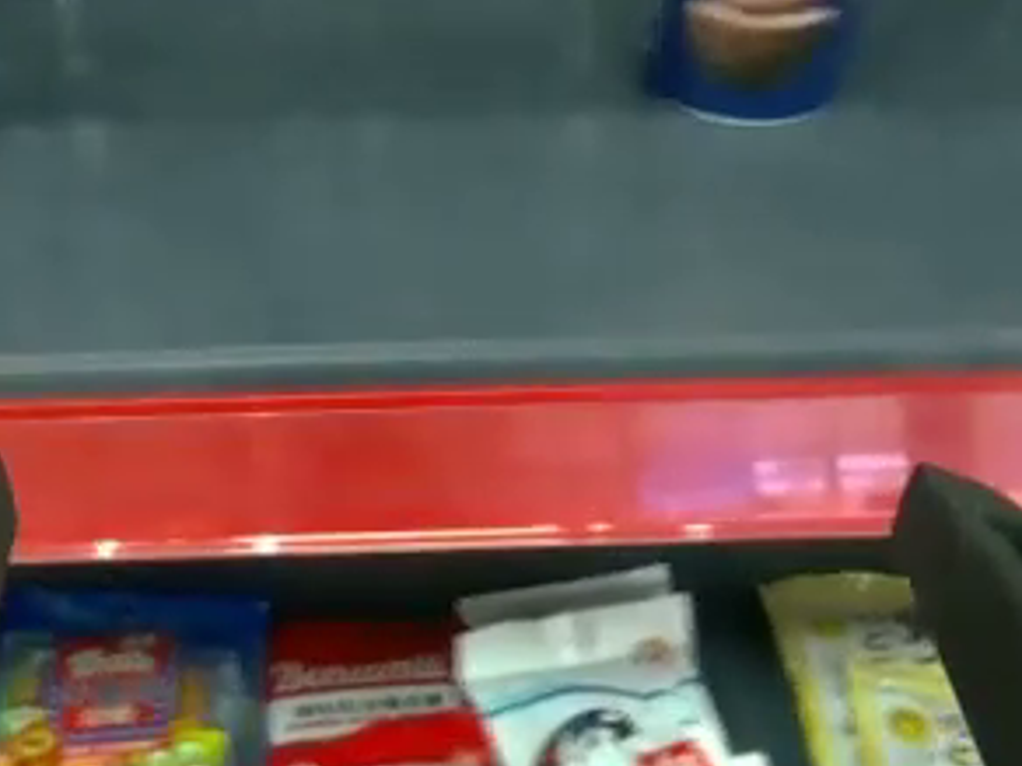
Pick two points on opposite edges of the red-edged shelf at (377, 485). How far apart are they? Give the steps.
Actual size: about 3.8 cm
Edges: (375, 395), (380, 548)
Size in the image = sqrt((380 - 375)^2 + (548 - 395)^2) = 153 px
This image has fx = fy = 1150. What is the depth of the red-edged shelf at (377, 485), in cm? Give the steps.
Depth = focal length * actual size / size in the image = 1150 * 3.8 / 153 = 28.6 cm
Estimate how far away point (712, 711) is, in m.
0.71
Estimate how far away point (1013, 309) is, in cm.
29.0
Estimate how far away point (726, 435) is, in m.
0.28
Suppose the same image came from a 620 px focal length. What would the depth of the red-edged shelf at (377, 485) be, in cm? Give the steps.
Depth = focal length * actual size / size in the image = 620 * 3.8 / 153 = 15.4 cm
